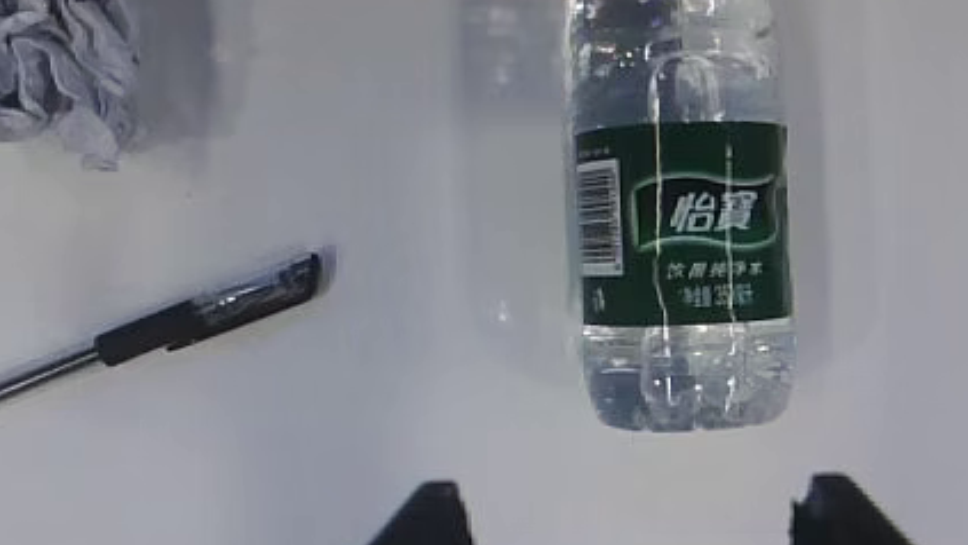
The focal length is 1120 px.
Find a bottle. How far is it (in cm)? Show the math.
Location: (671, 42)
Endpoints: (571, 109), (779, 102)
Span in the image = √((779 − 571)² + (109 − 102)²) = 208 px
Real span ≈ 5.8 cm
Distance from the camera = focal length × real span / span in the image = 1120 × 5.8 / 208 = 31.2 cm
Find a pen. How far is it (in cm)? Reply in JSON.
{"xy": [218, 312], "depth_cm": 33.8}
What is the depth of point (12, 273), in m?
0.340
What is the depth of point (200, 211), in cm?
34.4
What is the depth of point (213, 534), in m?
0.346
